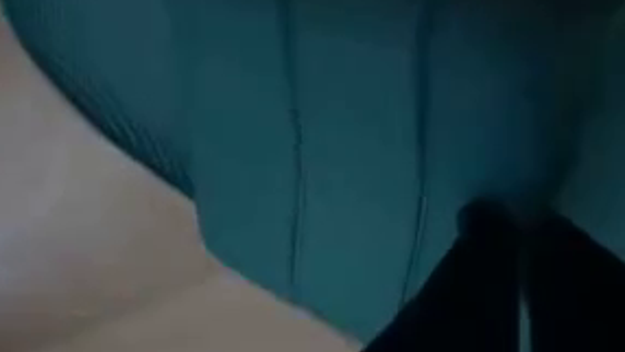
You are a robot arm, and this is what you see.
**Question:** Find which of the point at (186, 81) and the point at (401, 147) lies farther from the camera.
**Answer:** The point at (186, 81)

**Question:** What's the distance to the point at (182, 337) from the camera position? Report lengths in cm. Round it. Write numbers in words.
**Answer:** Twenty-four centimetres

**Question:** distance from the point at (514, 64) to the point at (401, 147)? Report lengths in cm. Round it. Write numbers in words.
**Answer:** Three centimetres

**Question:** Tell me the distance between the camera and the point at (27, 165). Report lengths in cm. Round it. Write numbers in words.
**Answer:** Twenty-two centimetres

